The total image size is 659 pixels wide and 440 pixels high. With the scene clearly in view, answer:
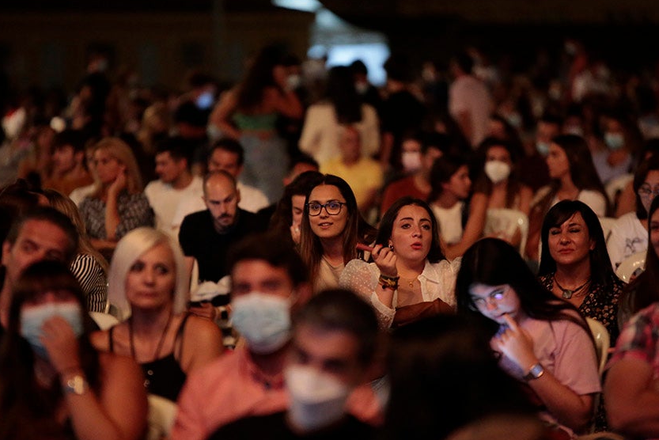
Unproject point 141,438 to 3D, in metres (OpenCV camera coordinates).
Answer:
(-0.62, 0.72, 7.75)

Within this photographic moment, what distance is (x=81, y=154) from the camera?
19.5 m

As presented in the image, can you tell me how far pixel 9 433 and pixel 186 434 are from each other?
1.88 feet

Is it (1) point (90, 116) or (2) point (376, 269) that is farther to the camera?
(1) point (90, 116)

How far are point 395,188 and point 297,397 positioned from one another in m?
11.7

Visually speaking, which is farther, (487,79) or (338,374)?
(487,79)

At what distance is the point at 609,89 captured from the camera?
36.7 m

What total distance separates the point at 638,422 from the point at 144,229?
7.06ft

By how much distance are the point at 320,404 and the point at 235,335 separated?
5.74 meters

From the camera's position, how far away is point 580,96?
34.4 meters

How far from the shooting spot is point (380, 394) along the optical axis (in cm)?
961

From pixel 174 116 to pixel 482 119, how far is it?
138 inches

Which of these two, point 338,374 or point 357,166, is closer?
point 338,374

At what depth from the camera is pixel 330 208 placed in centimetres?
1255

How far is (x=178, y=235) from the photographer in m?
15.5

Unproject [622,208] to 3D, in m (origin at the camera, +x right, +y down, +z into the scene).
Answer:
(2.07, -0.08, 16.61)

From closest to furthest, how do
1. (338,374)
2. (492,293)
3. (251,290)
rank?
(338,374) < (251,290) < (492,293)

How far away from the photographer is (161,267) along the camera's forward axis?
864cm

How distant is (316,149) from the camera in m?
22.0

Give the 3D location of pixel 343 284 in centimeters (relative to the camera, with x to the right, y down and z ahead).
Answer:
(7, 31, 1139)

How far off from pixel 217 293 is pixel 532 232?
344cm

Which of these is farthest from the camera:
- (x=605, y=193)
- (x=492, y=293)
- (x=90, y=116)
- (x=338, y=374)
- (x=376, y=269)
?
(x=90, y=116)

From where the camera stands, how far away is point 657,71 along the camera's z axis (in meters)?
42.8
